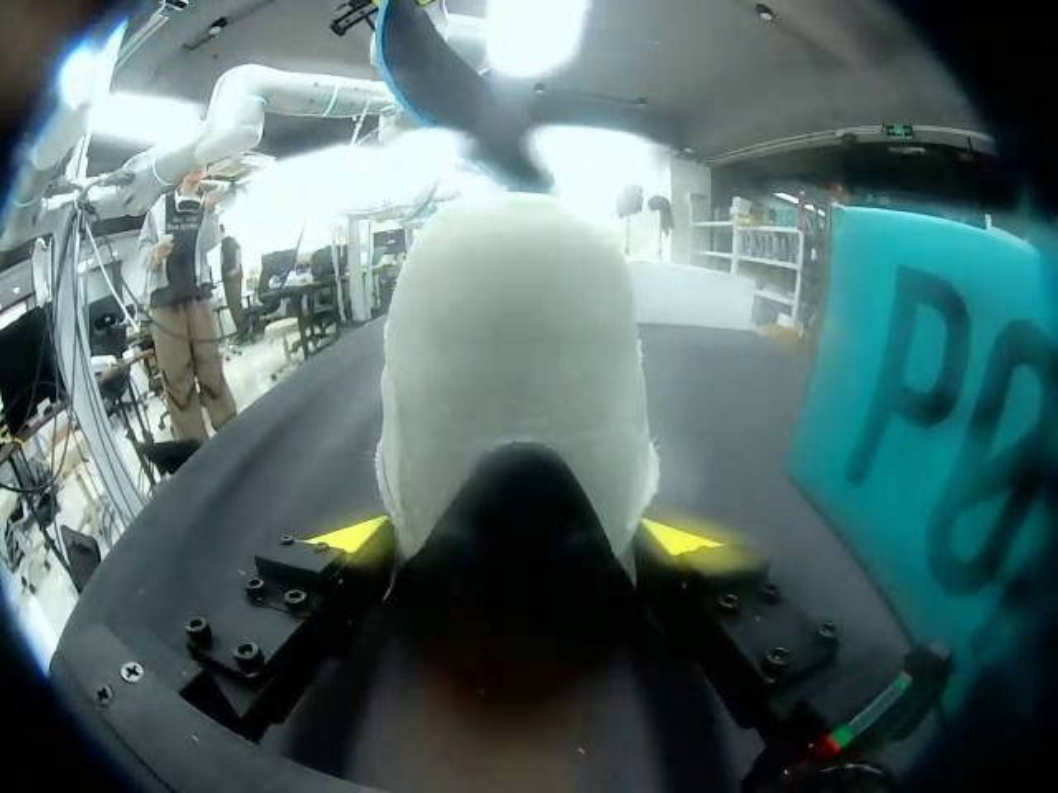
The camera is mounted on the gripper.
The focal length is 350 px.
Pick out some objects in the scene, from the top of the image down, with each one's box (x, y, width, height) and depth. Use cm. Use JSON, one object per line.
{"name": "black monitor", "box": [372, 228, 35, 26], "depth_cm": 400.1}
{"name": "black monitor", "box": [258, 249, 38, 43], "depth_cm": 373.4}

